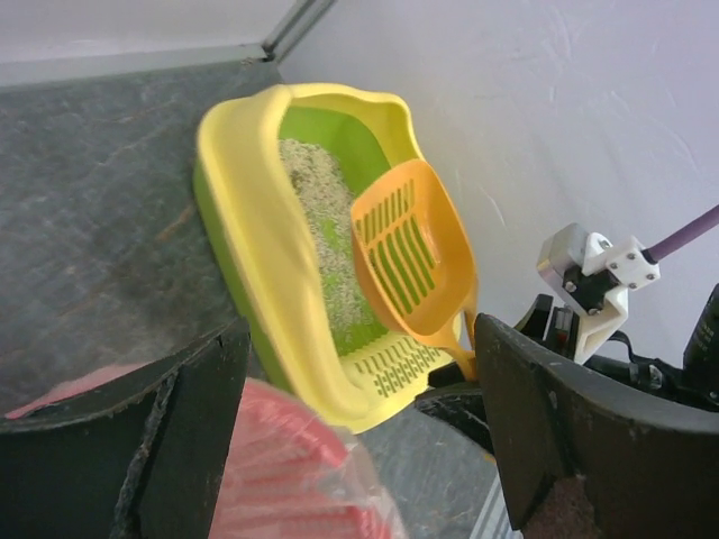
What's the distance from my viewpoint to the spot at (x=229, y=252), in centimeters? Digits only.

40.8

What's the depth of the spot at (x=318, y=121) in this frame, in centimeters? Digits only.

55.2

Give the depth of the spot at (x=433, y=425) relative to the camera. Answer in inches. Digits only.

24.3

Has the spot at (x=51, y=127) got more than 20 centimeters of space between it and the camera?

yes

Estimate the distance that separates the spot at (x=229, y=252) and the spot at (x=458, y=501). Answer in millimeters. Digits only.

467

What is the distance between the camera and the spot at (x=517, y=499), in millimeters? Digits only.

107

